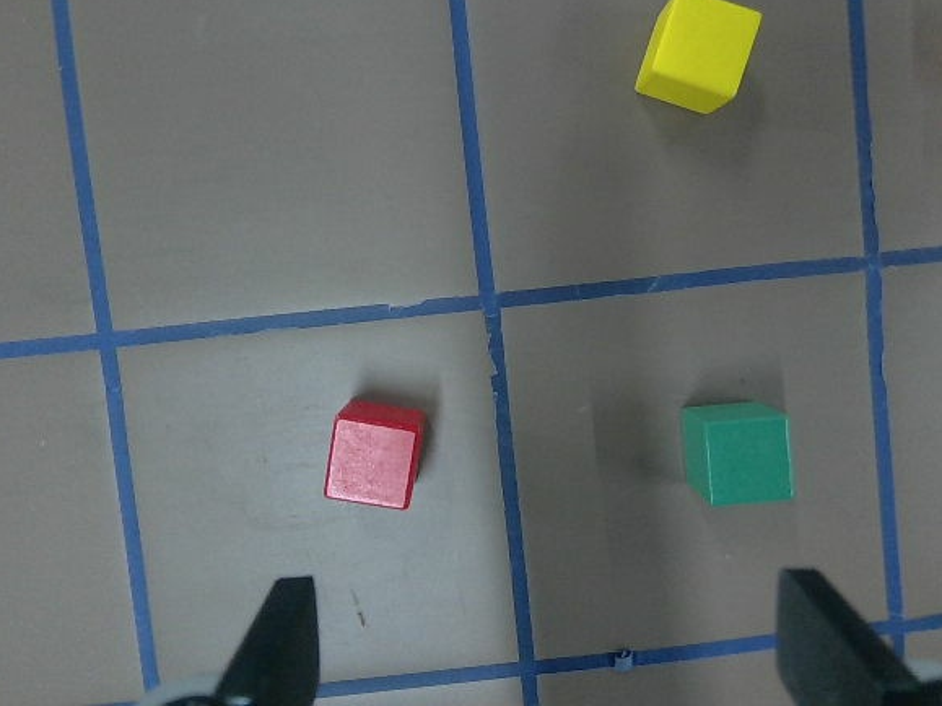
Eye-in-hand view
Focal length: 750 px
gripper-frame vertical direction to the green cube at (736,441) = Down.
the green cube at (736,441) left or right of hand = Right.
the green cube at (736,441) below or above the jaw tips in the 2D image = Above.
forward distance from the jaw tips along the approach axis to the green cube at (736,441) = 26.6 cm.
